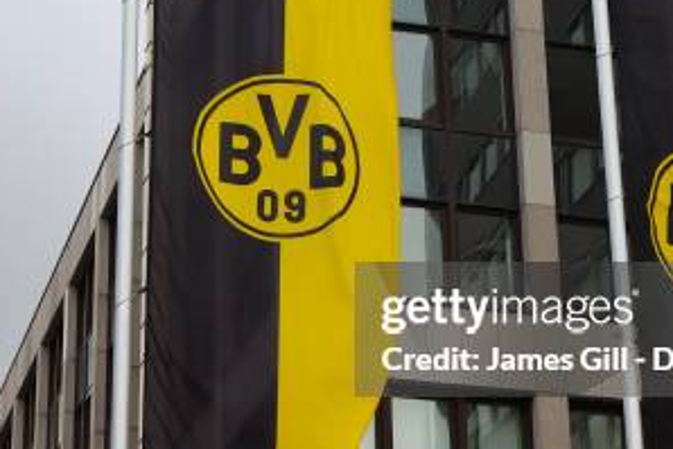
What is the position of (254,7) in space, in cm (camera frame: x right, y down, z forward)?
(-75, -198, 1887)

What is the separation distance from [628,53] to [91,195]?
116 ft

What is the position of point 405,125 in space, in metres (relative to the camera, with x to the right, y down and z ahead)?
(1.20, -1.73, 36.14)

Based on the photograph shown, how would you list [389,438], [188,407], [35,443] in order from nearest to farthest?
[188,407]
[389,438]
[35,443]

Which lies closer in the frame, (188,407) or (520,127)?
(188,407)

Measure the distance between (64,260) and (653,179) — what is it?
40061 mm

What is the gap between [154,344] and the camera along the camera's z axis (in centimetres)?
1757

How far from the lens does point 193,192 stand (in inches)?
703

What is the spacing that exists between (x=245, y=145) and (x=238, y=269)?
1.12 meters

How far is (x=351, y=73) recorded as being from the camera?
1897 centimetres

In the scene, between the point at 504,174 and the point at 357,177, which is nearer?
the point at 357,177

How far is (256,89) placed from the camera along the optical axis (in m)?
18.4

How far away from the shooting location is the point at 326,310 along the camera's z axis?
1804 centimetres

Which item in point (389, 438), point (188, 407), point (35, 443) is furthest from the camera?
point (35, 443)

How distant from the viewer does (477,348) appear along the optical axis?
1355 inches

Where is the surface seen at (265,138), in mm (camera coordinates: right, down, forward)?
(-627, -757, 18245)

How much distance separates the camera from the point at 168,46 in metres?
18.3

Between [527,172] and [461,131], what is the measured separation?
138 centimetres

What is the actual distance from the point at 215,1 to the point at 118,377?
3615mm

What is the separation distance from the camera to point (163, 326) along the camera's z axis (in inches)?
693

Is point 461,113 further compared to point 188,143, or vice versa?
point 461,113

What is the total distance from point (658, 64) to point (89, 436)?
32670 mm

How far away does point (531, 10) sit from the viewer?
37.5 metres
